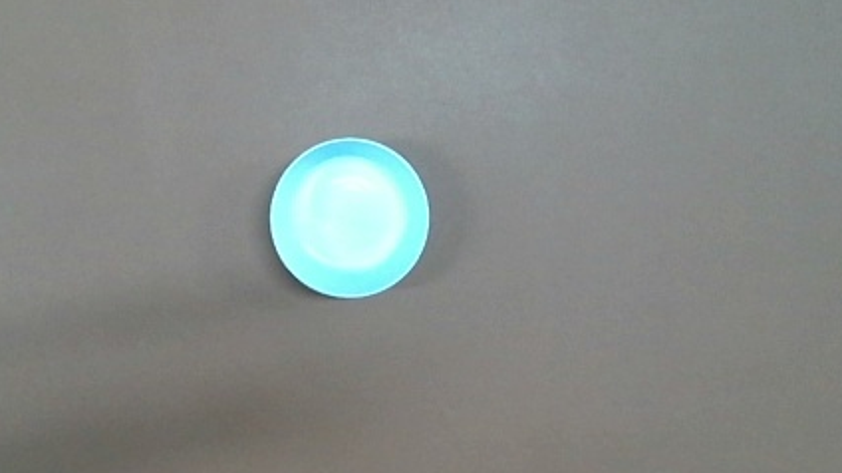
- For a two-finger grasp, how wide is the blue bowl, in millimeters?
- 124 mm
